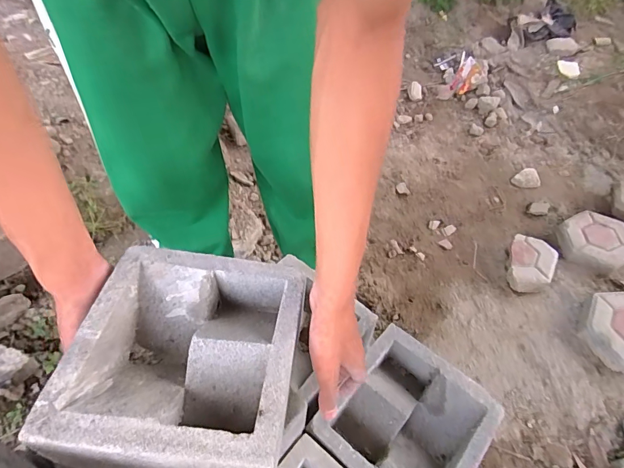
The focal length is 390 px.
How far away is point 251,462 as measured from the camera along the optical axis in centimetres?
30.3

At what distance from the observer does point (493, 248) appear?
114.6 cm

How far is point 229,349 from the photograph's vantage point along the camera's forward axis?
1.224 ft

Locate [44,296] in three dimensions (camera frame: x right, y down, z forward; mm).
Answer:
(-625, 149, 959)

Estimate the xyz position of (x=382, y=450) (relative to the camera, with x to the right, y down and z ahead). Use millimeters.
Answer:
(96, 291, 509)

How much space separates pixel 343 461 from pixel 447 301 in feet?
2.17

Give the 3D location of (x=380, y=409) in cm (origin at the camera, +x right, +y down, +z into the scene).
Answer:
(9.5, 24.1, 52.1)

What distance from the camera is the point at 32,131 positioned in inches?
13.63

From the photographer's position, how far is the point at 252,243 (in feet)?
3.64

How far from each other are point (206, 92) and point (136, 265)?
0.926 ft

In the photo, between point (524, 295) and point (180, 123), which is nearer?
point (180, 123)

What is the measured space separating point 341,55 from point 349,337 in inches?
10.29

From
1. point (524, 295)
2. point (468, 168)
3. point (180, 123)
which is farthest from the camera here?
point (468, 168)

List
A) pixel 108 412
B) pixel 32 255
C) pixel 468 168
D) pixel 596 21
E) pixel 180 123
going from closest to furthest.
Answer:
pixel 108 412 < pixel 32 255 < pixel 180 123 < pixel 468 168 < pixel 596 21

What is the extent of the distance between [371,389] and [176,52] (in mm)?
512

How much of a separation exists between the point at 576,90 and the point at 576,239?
72.3 cm

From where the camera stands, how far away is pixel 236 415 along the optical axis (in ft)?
1.20

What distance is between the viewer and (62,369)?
0.34 meters

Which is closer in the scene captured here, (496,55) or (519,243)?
(519,243)

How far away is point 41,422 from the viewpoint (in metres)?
0.31

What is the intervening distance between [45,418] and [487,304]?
3.218 feet

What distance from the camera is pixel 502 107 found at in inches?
57.91
